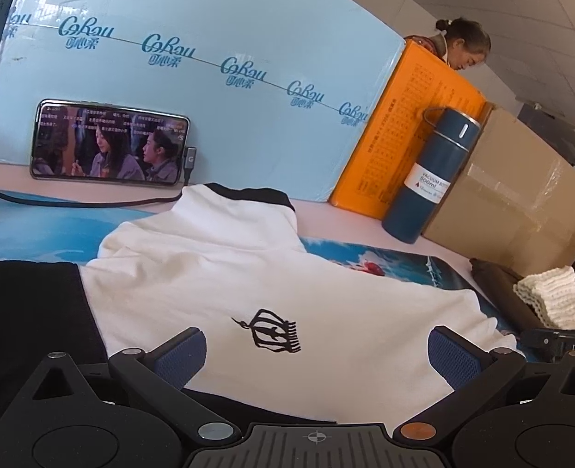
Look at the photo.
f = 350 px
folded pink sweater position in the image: Not in this picture.
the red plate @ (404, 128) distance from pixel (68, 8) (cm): No red plate visible.
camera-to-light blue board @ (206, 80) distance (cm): 32.2
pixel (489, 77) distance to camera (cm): 430.2
